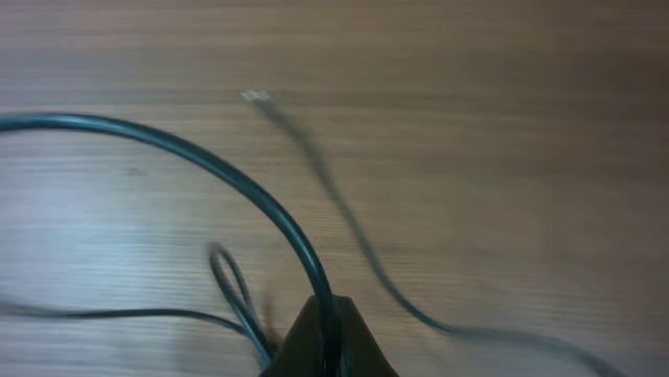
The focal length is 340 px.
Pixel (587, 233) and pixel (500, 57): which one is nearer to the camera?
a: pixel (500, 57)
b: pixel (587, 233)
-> b: pixel (587, 233)
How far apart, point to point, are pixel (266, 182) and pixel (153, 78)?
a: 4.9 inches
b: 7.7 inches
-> a: 4.9 inches
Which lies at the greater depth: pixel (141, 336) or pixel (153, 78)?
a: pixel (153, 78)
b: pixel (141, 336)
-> a: pixel (153, 78)
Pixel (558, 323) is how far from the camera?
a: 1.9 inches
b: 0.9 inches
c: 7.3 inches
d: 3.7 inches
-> c: 7.3 inches
